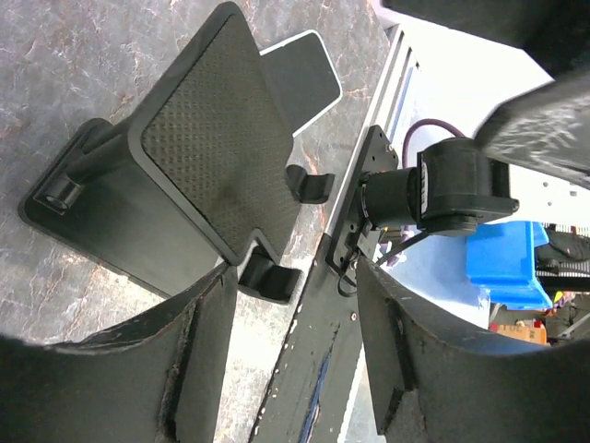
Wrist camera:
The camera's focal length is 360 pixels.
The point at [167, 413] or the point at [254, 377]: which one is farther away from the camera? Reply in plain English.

The point at [254, 377] is the more distant one.

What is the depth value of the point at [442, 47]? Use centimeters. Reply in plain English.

About 56.2 centimeters.

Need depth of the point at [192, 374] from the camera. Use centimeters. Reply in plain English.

The camera is 8.9 centimeters from the point at [192, 374].

